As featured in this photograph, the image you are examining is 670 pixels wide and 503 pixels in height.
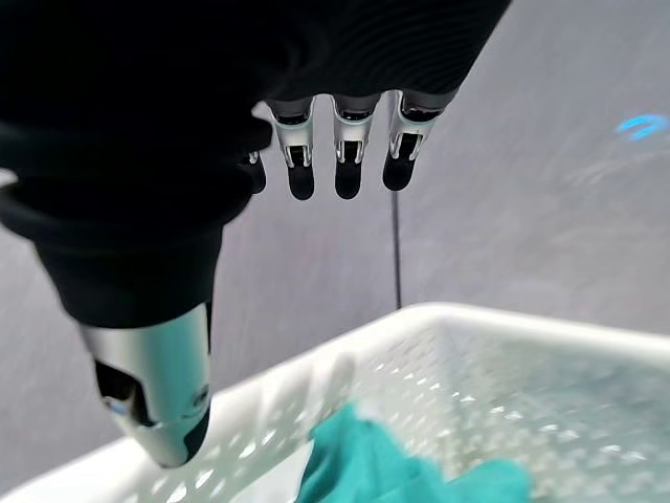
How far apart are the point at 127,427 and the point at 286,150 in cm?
12.9

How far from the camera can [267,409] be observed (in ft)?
0.504

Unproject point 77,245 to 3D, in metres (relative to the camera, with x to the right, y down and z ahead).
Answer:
(-0.035, -0.003, 0.047)

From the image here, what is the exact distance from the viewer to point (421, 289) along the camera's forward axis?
54.5cm

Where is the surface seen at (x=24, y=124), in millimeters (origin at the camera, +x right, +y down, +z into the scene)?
(-38, -18, 42)

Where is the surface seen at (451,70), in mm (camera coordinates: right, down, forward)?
(32, -47, 80)

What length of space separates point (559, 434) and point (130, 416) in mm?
260

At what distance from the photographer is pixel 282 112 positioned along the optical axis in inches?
5.11

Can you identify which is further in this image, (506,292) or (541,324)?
(506,292)

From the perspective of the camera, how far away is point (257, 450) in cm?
14.9

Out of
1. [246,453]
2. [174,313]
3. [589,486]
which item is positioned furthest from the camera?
[589,486]

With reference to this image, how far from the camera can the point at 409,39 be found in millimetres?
66

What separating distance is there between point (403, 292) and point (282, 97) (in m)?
0.506

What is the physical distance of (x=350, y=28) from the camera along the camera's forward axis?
0.198 feet

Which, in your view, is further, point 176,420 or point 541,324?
point 541,324

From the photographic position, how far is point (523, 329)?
21.9 centimetres

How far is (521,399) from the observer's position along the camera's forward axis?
22.7cm

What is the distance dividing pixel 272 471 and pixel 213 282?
0.125 metres

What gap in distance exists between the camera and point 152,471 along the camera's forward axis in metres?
0.123

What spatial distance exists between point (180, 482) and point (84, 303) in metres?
0.109

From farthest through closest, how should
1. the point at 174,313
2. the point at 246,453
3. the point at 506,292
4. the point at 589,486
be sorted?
the point at 506,292
the point at 589,486
the point at 246,453
the point at 174,313

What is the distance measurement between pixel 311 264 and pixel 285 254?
0.056m

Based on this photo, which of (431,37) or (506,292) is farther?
(506,292)
